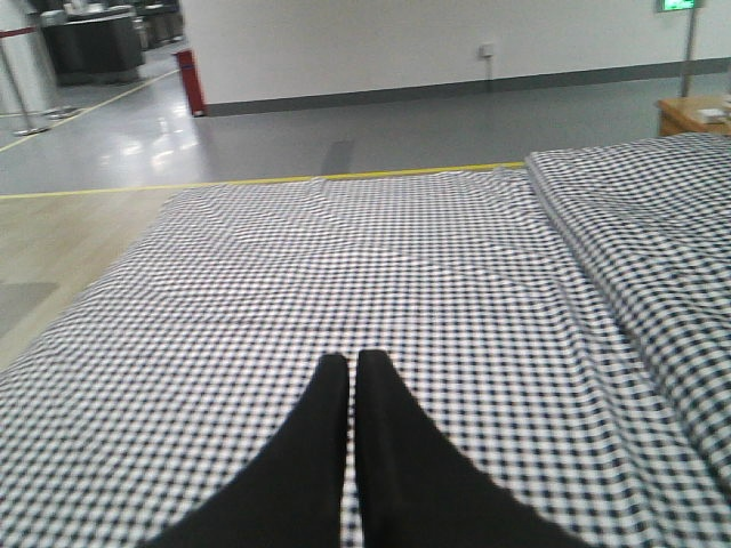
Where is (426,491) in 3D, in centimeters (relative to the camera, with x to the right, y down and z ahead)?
(0.9, 2.9, 6.9)

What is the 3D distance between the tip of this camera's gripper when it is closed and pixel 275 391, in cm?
70.8

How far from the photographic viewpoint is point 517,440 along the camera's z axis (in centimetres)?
67.3

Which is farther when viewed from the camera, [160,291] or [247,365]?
[160,291]

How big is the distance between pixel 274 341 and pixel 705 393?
1.929 feet

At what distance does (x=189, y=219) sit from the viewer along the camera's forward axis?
147.7 cm

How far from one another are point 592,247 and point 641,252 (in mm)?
92

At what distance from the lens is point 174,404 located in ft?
2.620

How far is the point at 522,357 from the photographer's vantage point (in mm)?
809

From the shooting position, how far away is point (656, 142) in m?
1.358

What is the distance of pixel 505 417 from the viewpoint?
0.707 metres

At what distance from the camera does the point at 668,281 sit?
82.6 centimetres

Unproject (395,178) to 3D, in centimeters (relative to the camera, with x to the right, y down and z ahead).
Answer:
(12.0, -19.8, 157.2)

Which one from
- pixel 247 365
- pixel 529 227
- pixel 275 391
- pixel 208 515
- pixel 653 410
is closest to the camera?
pixel 208 515

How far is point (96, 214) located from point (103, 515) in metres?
2.795

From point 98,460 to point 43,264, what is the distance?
7.202ft

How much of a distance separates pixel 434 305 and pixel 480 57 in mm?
4092

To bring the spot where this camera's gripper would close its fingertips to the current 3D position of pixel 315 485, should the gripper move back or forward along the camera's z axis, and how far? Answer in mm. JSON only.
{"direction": "back", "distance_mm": 50}

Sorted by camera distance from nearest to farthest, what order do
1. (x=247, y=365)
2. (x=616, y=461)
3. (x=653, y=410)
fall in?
(x=616, y=461) < (x=653, y=410) < (x=247, y=365)

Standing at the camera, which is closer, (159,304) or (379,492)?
(379,492)

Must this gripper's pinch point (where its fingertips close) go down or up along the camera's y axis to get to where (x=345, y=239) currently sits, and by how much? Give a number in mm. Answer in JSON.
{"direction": "up", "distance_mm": 53}

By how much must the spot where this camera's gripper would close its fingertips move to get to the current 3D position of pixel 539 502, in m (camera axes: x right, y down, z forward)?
(0.195, 0.234, 0.475)

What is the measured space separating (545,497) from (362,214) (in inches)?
33.98

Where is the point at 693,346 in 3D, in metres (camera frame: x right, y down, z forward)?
(0.413, 0.117, 0.691)

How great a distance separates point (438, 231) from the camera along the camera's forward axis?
123.1cm

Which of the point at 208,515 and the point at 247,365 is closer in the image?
the point at 208,515

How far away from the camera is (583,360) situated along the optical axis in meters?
0.785
